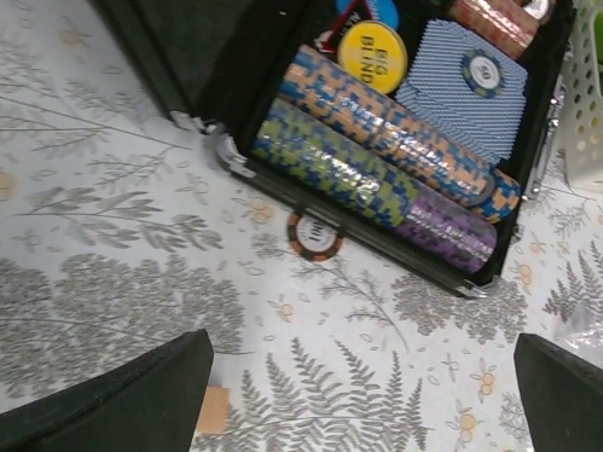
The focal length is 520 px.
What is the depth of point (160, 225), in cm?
31.3
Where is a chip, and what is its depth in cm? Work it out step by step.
Position in the image: (314, 238)
Endpoints: (288, 227), (337, 252)
Size in the image = √((337 - 288)² + (252 - 227)²) = 55 px
Real size ≈ 3.7 cm
Distance from the camera = focal length · real size / size in the image = 520 · 3.7 / 55 = 35.0 cm
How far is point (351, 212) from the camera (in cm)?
33.7
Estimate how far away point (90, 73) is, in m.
0.31
